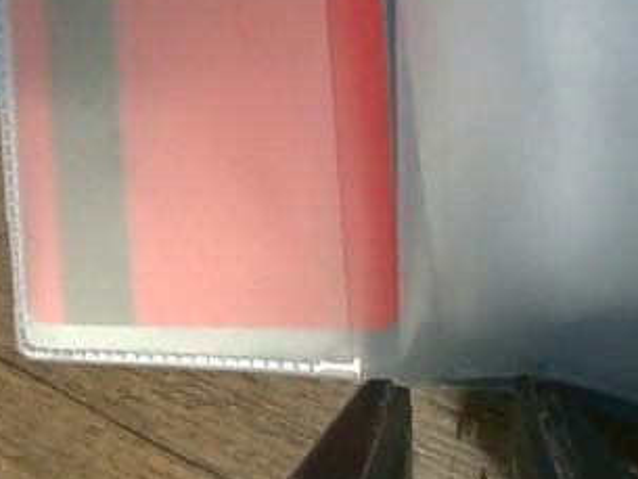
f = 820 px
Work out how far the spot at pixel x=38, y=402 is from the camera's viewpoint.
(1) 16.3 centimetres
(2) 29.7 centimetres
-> (1)
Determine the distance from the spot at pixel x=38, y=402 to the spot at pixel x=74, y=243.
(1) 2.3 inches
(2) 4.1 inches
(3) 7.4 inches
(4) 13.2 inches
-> (1)
